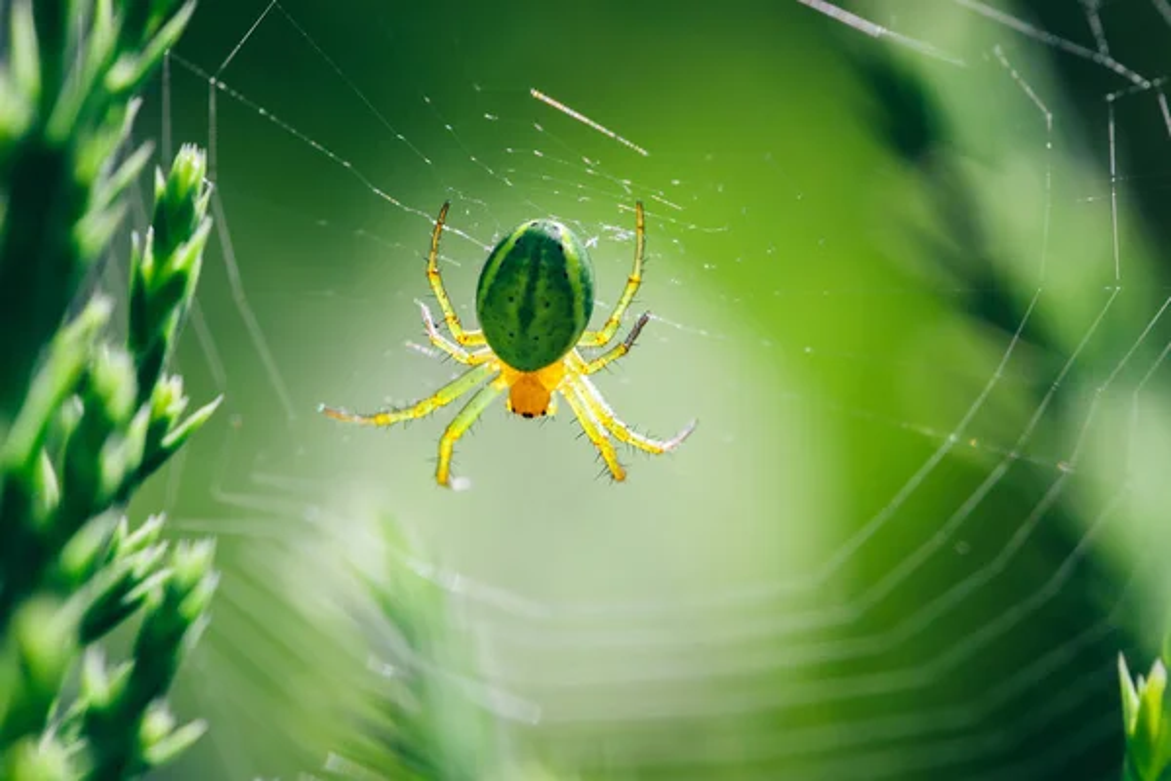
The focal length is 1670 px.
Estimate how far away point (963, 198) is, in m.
0.048
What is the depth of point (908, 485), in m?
0.054
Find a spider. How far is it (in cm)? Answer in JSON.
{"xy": [531, 342], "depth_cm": 6.6}
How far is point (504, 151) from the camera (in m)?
0.073
